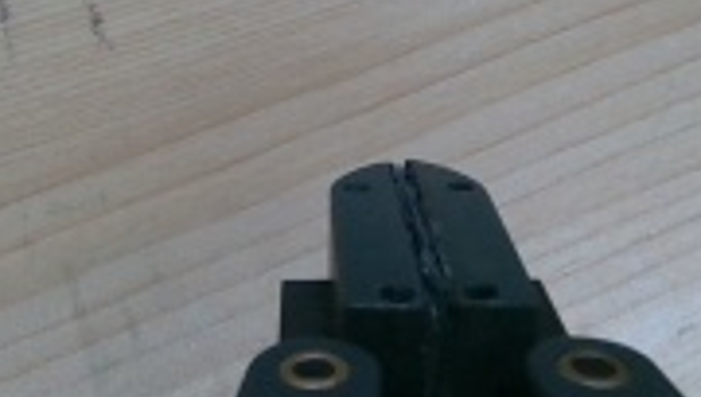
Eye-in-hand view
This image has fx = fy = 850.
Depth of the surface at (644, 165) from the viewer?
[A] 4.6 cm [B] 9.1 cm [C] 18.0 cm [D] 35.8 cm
C

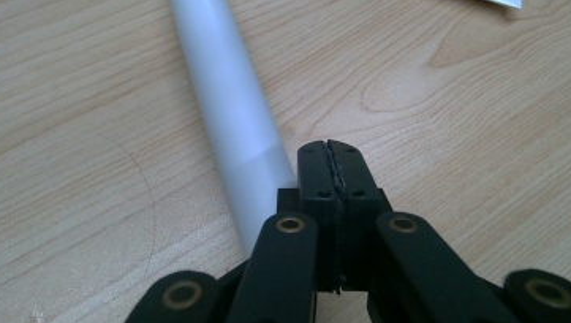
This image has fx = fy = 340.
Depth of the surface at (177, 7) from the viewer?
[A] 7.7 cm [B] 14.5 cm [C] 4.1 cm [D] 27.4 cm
B

